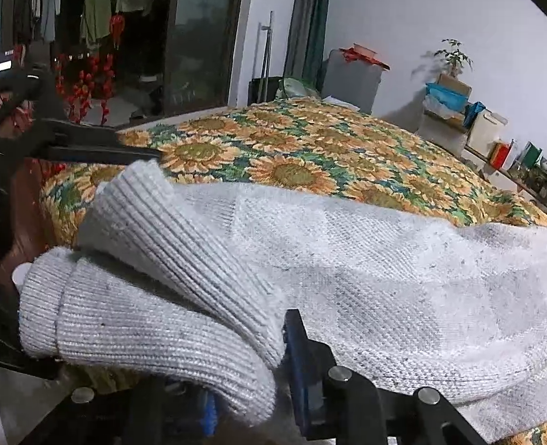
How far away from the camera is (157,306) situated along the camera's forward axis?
0.082m

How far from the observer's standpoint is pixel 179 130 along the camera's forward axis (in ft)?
1.135

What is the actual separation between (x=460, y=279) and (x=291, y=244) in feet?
0.378

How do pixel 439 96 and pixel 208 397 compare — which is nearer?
pixel 208 397

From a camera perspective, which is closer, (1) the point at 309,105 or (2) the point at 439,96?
(1) the point at 309,105

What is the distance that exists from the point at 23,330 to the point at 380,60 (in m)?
2.831

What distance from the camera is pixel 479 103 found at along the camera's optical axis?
1.690m

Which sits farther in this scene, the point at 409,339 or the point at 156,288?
the point at 409,339

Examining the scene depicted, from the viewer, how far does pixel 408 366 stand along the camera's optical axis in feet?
0.363

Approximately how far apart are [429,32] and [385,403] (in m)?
2.746

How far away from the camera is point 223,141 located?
33.4 centimetres

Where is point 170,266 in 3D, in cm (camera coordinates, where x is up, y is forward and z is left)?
(-1.3, 8.4, 3.0)

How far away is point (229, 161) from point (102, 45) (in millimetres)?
2548

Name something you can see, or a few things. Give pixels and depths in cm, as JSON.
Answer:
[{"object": "light grey knitted sweater", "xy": [395, 288], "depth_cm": 15.1}, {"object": "sunflower-patterned bedspread", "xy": [298, 142], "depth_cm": 35.9}]

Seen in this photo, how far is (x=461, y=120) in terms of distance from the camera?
1.742 meters

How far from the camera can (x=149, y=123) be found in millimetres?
1925

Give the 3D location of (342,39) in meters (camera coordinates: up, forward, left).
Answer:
(1.676, 2.319, -0.658)

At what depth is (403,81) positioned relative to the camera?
2222 millimetres
